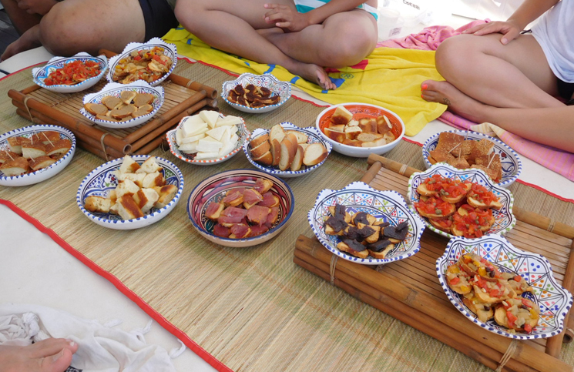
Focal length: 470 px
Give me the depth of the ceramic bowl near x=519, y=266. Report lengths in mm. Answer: 730 millimeters or so.
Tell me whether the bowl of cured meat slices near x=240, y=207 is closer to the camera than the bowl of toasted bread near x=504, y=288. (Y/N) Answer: N.
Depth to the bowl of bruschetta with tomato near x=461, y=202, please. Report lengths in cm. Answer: The camera is 83.3 centimeters from the bowl of bruschetta with tomato near x=461, y=202.
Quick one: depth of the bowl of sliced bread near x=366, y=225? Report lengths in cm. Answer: I'd say 76.8 centimeters.
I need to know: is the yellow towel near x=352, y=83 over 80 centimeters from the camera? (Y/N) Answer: Y.
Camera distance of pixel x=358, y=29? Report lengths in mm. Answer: About 1277 millimeters.
